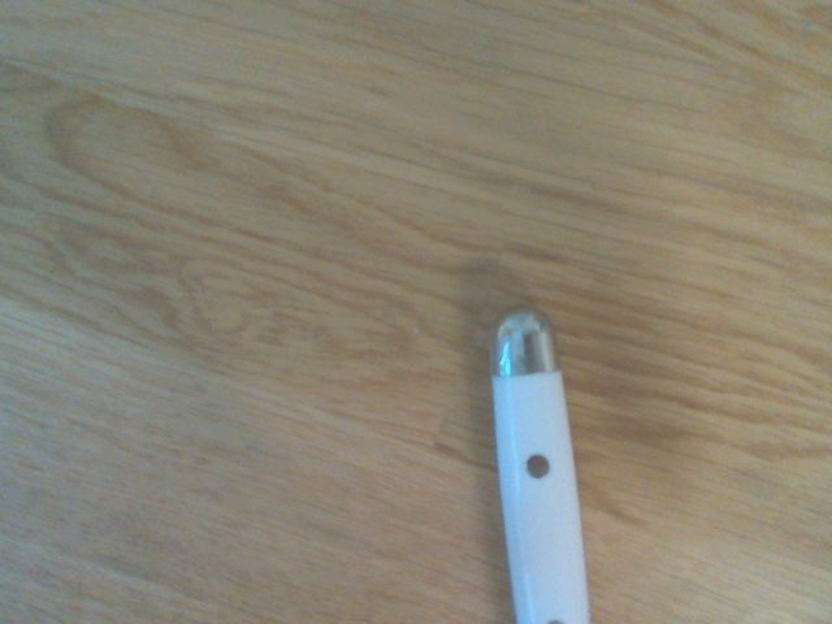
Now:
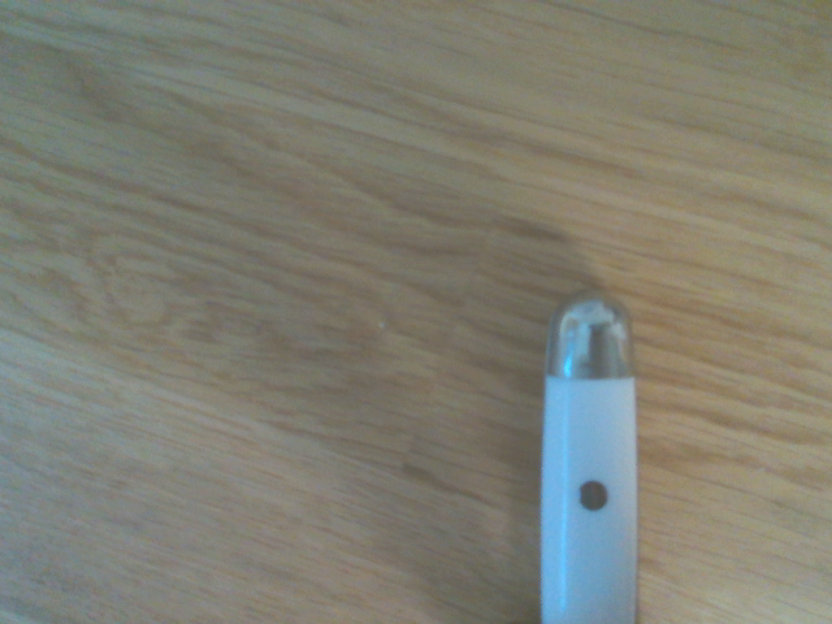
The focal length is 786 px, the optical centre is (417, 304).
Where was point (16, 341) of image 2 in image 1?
[119, 345]
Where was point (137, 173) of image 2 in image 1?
[219, 210]
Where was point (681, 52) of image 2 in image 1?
[653, 112]
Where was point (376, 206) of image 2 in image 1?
[411, 234]
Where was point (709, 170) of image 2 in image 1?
[676, 204]
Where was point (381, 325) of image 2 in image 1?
[415, 330]
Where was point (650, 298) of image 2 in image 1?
[632, 306]
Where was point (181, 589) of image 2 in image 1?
[252, 548]
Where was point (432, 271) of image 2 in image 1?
[456, 286]
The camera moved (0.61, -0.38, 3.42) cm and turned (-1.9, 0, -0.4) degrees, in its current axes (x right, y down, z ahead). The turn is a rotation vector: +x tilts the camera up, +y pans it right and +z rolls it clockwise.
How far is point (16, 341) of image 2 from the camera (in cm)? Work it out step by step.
Match in image 1: (119, 345)
Lens distortion: small
Corrected for the turn = (119, 345) rotated by (1.9, 0, 0.4) degrees = (119, 317)
Parallax in x = 119 - 16 = 103 px
Pixels from centre = 119 - 417 = -298 px
Depth = (focal length * move right - pixels from centre * move ahead) / parallax = (786 * 0.61 - (-298) * 3.42) / 103 = (479.46 - (-1019.16)) / 103 = 1498.62 / 103 = 14.5 cm
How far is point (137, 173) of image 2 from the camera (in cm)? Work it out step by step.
Match in image 1: (219, 210)
Lens distortion: small
Corrected for the turn = (219, 210) rotated by (1.9, 0, 0.4) degrees = (219, 182)
Parallax in x = 219 - 137 = 82 px
Pixels from centre = 219 - 417 = -198 px
Depth = (focal length * move right - pixels from centre * move ahead) / parallax = (786 * 0.61 - (-198) * 3.42) / 82 = (479.46 - (-677.16)) / 82 = 1156.62 / 82 = 14.1 cm
